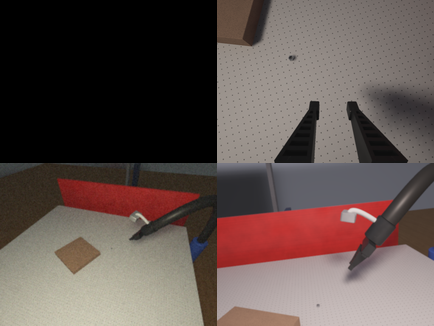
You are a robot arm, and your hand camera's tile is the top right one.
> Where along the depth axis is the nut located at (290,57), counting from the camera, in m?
about 0.246 m
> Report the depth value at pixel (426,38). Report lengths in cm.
about 24.7 cm
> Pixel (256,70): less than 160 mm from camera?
no
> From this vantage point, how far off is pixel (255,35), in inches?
about 10.3 in
